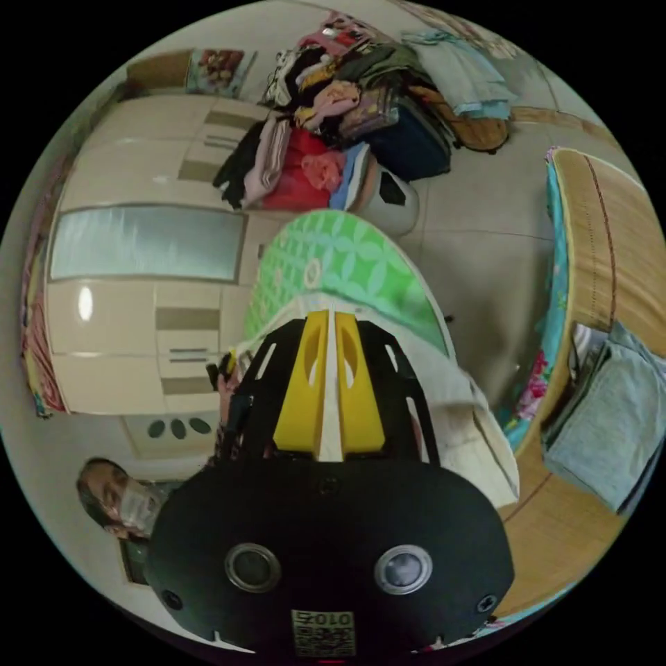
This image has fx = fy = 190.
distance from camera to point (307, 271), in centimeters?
52.4 centimeters
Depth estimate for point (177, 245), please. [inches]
40.8 inches
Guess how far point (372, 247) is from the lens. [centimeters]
32.8 centimeters
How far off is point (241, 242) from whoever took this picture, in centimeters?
128.9 centimeters
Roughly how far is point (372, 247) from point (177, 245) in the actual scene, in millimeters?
1467 millimeters
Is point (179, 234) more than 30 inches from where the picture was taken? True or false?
true
